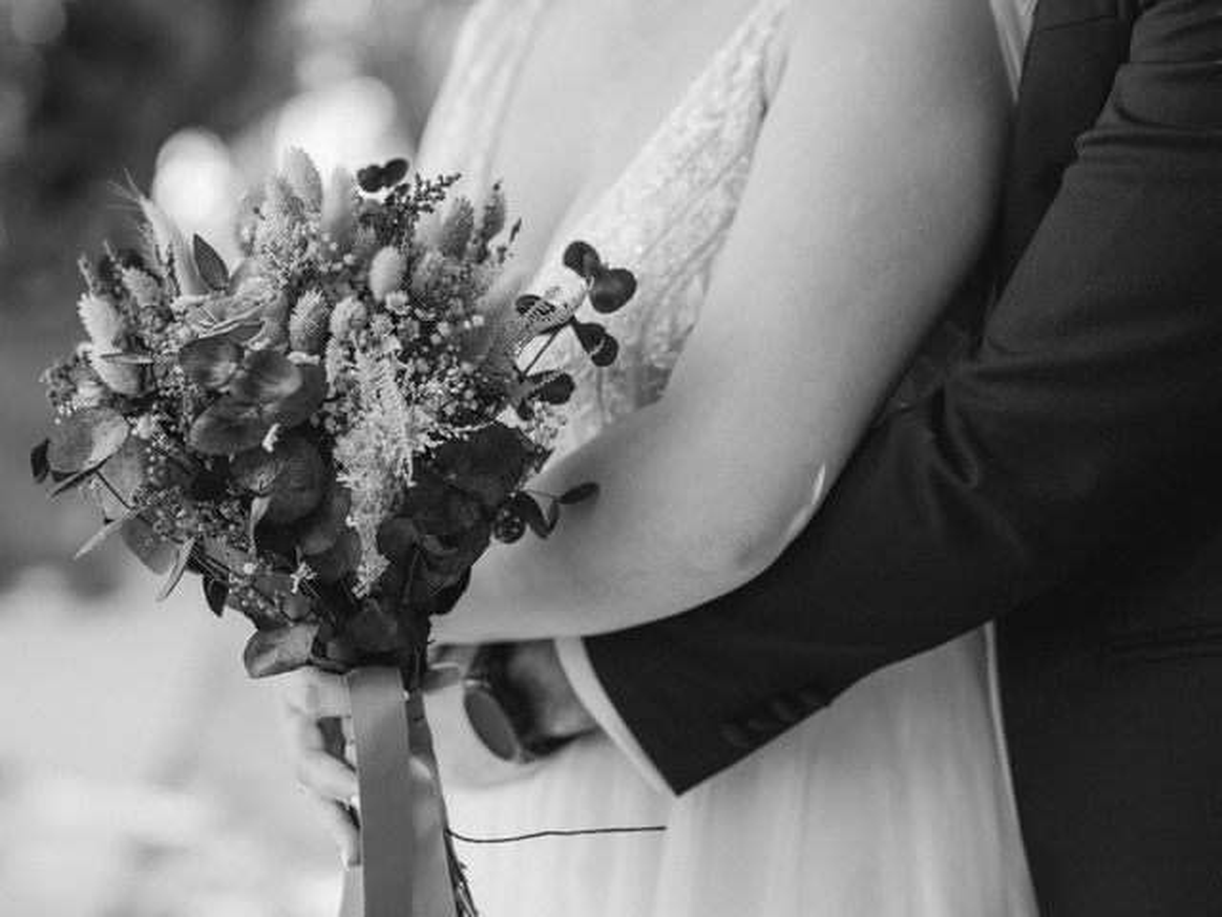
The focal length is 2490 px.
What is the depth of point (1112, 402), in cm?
147.4
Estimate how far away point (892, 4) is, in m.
1.58
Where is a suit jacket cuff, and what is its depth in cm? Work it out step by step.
Location: (604, 707)
Endpoints: (558, 640), (669, 793)
Apparent size = √((669 - 558)² + (793 - 640)²) = 189 px
Real size ≈ 12.5 cm
Distance from the camera = focal length · real size / apparent size = 2490 · 12.5 / 189 = 164.7 cm
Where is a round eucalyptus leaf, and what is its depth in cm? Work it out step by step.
Location: (283, 478)
Endpoints: (233, 457), (321, 493)
Apparent size = √((321 - 233)² + (493 - 457)²) = 95 px
Real size ≈ 5.3 cm
Distance from the camera = focal length · real size / apparent size = 2490 · 5.3 / 95 = 138.9 cm
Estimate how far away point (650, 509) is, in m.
1.59
